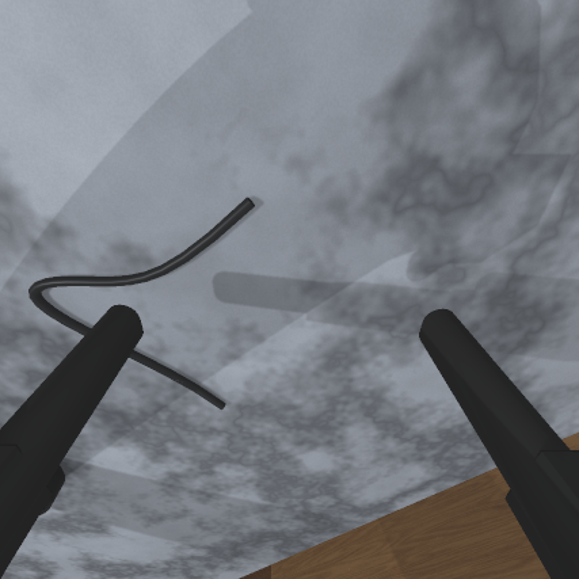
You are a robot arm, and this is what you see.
the spot at pixel (187, 385) vs the spot at pixel (341, 486), which is further away Farther: the spot at pixel (341, 486)
From the camera, how far is the spot at pixel (488, 29), in cm? The camera is 10.4 centimetres from the spot at pixel (488, 29).
What's the distance from my viewpoint to the spot at pixel (259, 458), in cm? Approximately 23.0 centimetres.
